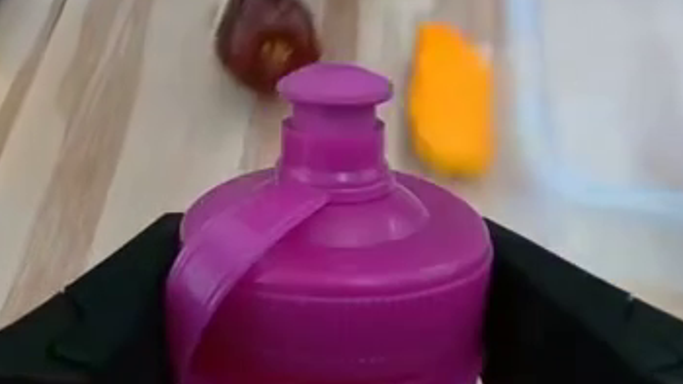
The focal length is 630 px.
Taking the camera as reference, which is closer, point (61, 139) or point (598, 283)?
point (598, 283)

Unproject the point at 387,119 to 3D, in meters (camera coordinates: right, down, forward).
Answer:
(0.032, -0.053, 0.465)

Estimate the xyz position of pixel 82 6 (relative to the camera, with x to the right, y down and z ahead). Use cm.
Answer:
(-22.2, -15.8, 50.8)

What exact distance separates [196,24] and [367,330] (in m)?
0.466

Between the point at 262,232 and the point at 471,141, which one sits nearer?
the point at 262,232

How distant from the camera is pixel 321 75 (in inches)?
3.63

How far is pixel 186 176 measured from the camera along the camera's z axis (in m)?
0.441

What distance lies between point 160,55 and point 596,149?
32.9 cm

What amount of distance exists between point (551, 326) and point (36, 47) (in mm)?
511

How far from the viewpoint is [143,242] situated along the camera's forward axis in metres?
0.090

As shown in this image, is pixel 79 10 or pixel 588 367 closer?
pixel 588 367

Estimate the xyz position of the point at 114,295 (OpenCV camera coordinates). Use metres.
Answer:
(-0.027, 0.012, 0.073)

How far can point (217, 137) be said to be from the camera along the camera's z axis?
45.5 centimetres

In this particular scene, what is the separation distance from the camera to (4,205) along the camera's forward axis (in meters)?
0.423

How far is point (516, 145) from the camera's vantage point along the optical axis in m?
0.457

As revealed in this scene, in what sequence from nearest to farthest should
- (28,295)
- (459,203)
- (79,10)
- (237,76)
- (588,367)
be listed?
(588,367)
(459,203)
(28,295)
(237,76)
(79,10)

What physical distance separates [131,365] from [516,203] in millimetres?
393

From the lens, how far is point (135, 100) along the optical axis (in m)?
0.467

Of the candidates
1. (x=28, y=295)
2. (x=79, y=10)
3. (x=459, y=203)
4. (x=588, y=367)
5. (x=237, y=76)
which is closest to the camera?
(x=588, y=367)

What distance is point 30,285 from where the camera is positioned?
1.312 ft

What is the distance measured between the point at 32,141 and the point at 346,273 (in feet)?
1.431

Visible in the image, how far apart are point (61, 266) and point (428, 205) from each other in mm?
371

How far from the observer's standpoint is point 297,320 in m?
0.079
